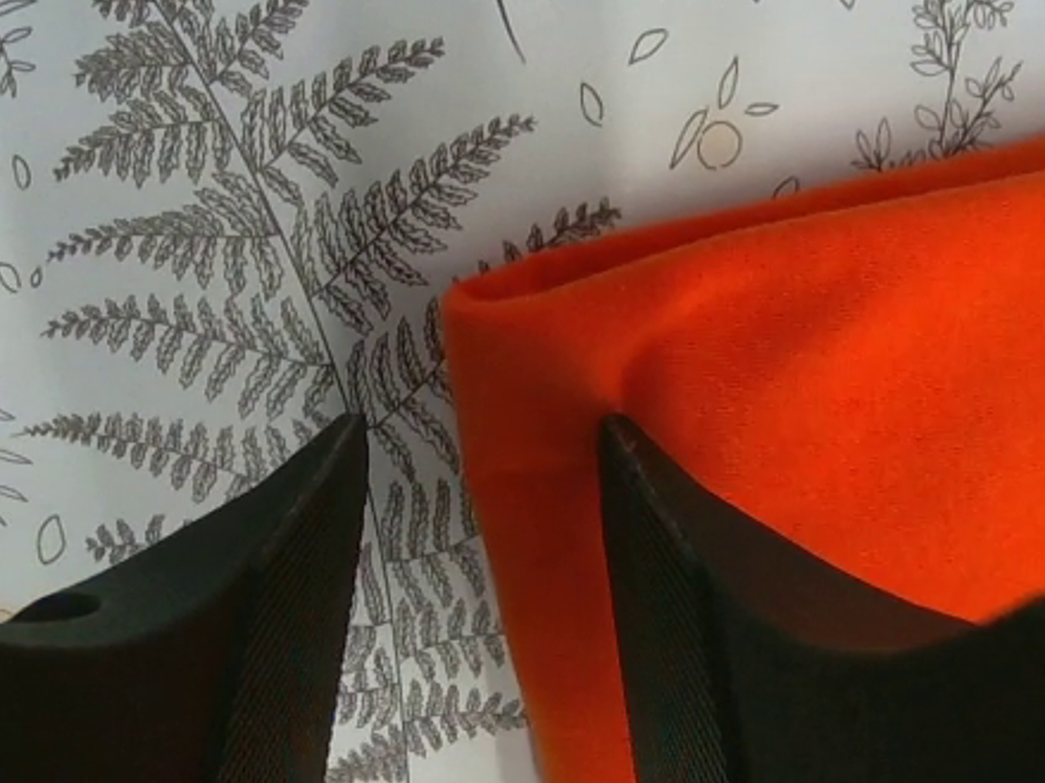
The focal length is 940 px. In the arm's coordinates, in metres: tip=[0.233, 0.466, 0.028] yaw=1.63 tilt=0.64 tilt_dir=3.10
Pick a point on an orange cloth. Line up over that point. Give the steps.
Orange cloth: pixel (960, 372)
Where the gripper would land: (480, 433)
Error right in the image ≈ 0.071 m
Error up in the image ≈ 0.013 m
Image right, in the arm's axes = (cos(yaw), sin(yaw)) = (cos(1.63), sin(1.63)) = (-0.059, 0.998)
Image up, in the arm's axes = (-sin(yaw), cos(yaw)) = (-0.998, -0.059)
Move = error right · image right + error up · image up = 0.071 · (-0.059, 0.998) + 0.013 · (-0.998, -0.059) = (-0.017, 0.070) m
New position = tip + move = (0.233, 0.466) + (-0.017, 0.070) = (0.216, 0.536) m
Length of the move = √((-0.017)² + 0.070²) = 0.072 m
Lined up already (within 0.02 m)? 0.072 ≥ 0.02, so no
